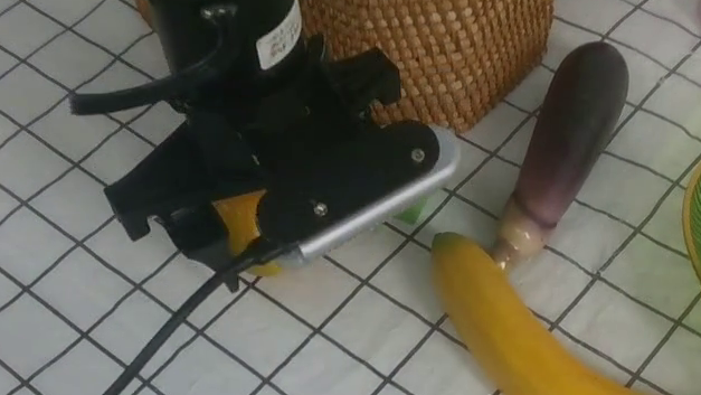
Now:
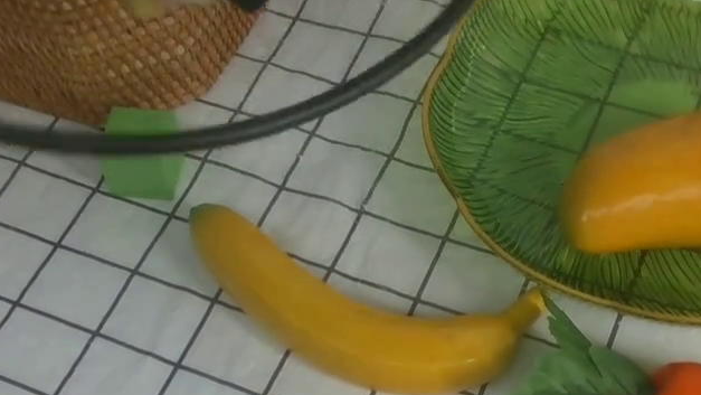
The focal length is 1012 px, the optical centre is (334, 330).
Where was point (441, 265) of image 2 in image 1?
[668, 348]
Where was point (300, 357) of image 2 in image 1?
out of view
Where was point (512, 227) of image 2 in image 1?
out of view
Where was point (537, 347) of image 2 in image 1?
out of view
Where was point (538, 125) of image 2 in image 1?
out of view
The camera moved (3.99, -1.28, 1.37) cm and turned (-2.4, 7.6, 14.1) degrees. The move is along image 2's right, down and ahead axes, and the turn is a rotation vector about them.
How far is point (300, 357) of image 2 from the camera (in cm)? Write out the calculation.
In image 1: out of view, so can't triangulate
Estimated depth ~ 50.1 cm
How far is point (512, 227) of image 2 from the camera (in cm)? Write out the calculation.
In image 1: out of view, so can't triangulate
Estimated depth ~ 52.7 cm
